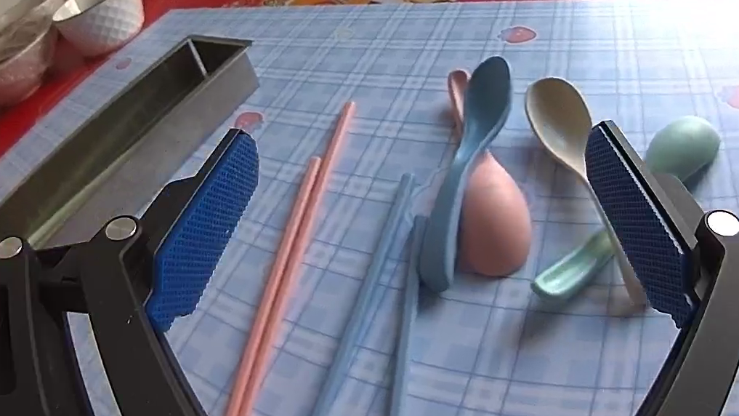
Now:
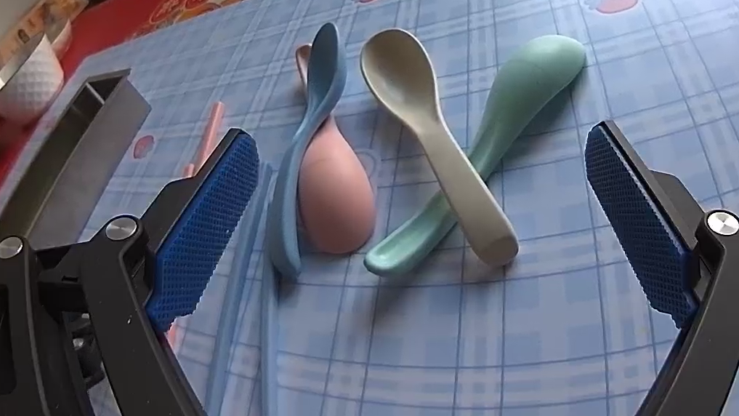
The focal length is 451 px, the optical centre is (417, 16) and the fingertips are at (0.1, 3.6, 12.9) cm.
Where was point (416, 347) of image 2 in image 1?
[560, 367]
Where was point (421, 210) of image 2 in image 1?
[580, 248]
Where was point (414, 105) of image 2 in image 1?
[575, 153]
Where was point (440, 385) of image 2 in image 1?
[578, 402]
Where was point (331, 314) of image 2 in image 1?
[477, 330]
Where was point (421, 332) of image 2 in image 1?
[566, 354]
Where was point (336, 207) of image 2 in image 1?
[497, 232]
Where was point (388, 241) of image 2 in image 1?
[552, 270]
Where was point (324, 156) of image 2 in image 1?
[489, 182]
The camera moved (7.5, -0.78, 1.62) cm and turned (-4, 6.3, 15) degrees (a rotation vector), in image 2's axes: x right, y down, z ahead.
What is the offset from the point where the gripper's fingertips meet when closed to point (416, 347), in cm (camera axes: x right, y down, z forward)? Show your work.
Same point in image 1: (560, 367)
Lens distortion: too large to triangulate
Estimated depth: about 13.1 cm
Right of the camera: about 0.0 cm
Down from the camera: about 12.0 cm
Offset = (right, down, depth) - fingertips = (0.0, 12.0, 13.1) - (0.1, 3.6, 12.9) = (-0.1, 8.4, 0.2) cm
Between the fingers? no
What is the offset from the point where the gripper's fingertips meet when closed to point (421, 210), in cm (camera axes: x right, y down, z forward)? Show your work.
Same point in image 1: (580, 248)
Lens distortion: too large to triangulate
Estimated depth: about 17.2 cm
Right of the camera: about 0.2 cm
Down from the camera: about 7.9 cm
Offset = (right, down, depth) - fingertips = (0.2, 7.9, 17.2) - (0.1, 3.6, 12.9) = (0.1, 4.3, 4.3) cm
Between the fingers? no
